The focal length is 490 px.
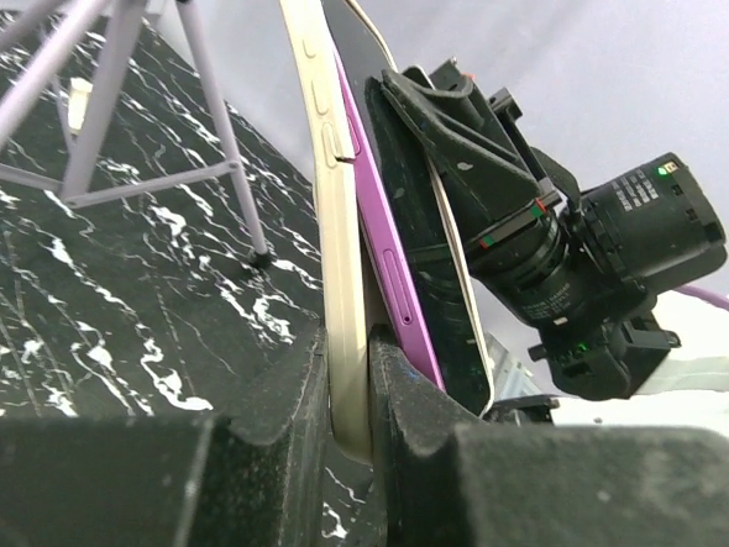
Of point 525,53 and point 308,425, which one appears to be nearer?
point 308,425

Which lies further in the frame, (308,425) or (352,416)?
(352,416)

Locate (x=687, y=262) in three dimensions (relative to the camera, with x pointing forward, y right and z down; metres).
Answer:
(0.254, 0.169, -0.006)

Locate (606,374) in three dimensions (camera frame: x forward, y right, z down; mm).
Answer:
(288, 144, 60)

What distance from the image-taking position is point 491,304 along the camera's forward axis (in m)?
0.729

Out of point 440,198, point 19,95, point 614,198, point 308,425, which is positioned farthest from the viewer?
point 19,95

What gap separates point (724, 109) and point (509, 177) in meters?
0.474

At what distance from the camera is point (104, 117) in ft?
1.219

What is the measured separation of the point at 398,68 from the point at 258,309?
362 mm

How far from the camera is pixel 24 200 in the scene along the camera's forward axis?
1.427 ft

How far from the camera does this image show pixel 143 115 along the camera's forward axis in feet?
2.005

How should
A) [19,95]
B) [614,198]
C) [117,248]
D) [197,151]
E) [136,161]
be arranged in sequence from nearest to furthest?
[614,198]
[19,95]
[117,248]
[136,161]
[197,151]

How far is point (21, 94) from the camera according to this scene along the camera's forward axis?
0.276m

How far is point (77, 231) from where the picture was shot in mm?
448

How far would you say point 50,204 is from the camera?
1.473 ft

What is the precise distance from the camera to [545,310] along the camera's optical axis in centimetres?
27.9

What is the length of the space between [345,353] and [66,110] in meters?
0.571

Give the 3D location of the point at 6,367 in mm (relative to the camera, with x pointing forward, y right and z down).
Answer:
(344, -261, 69)

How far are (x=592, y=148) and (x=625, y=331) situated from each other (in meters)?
0.352

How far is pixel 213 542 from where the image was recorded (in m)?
0.038

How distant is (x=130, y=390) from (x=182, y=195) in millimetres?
256

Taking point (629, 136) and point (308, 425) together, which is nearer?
point (308, 425)

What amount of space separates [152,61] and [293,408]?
0.763m
